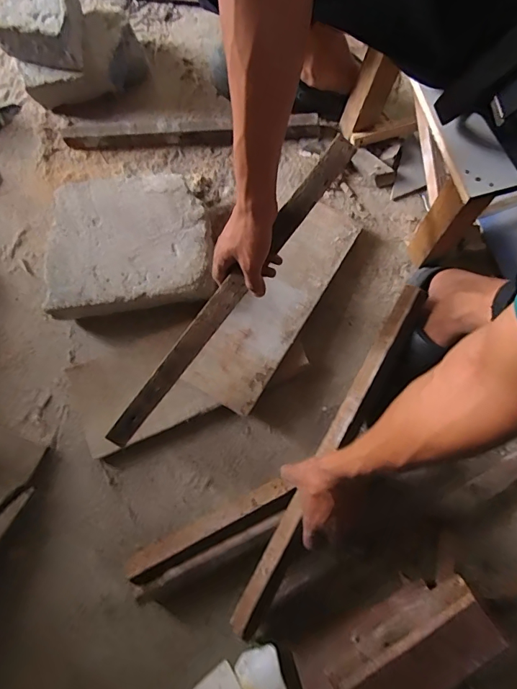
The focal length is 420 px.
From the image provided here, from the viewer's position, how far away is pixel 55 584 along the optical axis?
0.639 m

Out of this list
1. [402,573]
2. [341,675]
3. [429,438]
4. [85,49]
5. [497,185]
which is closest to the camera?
[429,438]

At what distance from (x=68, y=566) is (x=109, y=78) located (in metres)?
0.764

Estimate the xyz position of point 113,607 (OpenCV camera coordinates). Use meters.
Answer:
(-0.203, 0.370, 0.630)

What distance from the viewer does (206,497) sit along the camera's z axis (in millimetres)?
643

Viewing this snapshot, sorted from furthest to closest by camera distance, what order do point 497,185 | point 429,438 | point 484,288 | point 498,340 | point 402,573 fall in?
point 402,573 → point 484,288 → point 497,185 → point 429,438 → point 498,340

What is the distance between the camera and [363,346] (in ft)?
2.155

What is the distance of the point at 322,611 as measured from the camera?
0.605 m

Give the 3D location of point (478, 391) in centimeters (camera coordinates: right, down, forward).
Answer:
(15.1, 3.1, 28.4)

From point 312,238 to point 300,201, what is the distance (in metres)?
0.149

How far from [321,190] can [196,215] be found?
0.214 metres

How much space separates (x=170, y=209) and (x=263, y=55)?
0.318 m

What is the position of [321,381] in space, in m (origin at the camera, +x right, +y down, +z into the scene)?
(0.099, 0.055, 0.653)

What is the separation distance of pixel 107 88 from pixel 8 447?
0.609 metres

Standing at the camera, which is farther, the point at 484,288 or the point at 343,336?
the point at 343,336

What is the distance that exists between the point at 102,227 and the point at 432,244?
1.583 ft

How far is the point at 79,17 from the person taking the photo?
0.673m

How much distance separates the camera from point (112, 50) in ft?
2.265

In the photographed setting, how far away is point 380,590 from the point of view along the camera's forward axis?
59.8 centimetres

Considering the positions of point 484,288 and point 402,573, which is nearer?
point 484,288

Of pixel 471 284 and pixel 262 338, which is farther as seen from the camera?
pixel 262 338

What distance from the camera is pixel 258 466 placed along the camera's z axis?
2.113 feet

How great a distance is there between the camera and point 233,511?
2.004 ft
